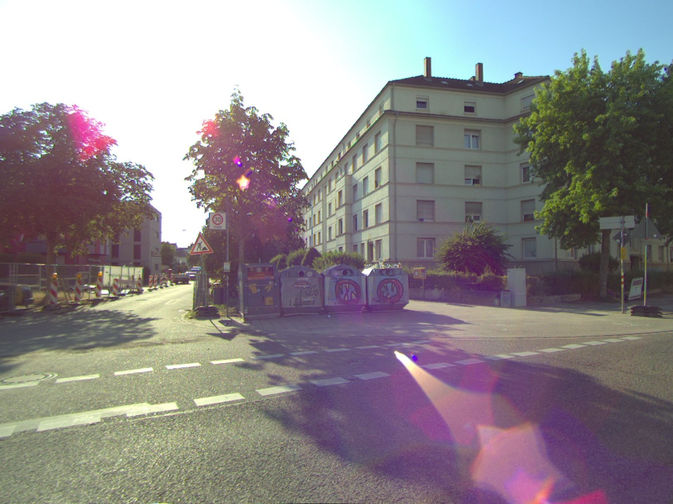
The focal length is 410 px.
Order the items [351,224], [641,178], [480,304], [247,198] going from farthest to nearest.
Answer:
[351,224]
[641,178]
[247,198]
[480,304]

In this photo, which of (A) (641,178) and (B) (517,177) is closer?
(A) (641,178)

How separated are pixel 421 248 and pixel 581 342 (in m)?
26.5

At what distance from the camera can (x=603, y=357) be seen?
695 cm

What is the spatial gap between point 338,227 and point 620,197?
31275 millimetres

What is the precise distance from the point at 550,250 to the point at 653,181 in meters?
15.0

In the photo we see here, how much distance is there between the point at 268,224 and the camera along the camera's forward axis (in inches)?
652

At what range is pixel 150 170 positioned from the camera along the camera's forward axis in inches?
951

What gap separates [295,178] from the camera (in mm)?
15981

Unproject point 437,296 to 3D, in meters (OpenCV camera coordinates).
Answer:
(4.45, 1.90, 18.44)

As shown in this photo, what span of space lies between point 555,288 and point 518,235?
1713cm

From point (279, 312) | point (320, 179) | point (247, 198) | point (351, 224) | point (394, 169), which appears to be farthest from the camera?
point (320, 179)

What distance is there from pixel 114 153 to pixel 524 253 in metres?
31.4

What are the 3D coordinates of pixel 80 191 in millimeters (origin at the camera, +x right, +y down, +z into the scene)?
(-12548, -2868, 19897)

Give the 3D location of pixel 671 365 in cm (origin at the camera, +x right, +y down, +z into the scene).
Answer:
(501, 163, 635)

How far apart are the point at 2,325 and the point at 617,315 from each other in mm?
17851

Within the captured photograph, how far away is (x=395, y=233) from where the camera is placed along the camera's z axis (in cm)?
3364

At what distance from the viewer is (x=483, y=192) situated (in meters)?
35.8

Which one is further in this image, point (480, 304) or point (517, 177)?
point (517, 177)

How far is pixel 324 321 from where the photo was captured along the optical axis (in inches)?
456

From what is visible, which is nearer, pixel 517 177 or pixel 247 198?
pixel 247 198

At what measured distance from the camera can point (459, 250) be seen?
73.9 feet

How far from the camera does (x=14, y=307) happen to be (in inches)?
619
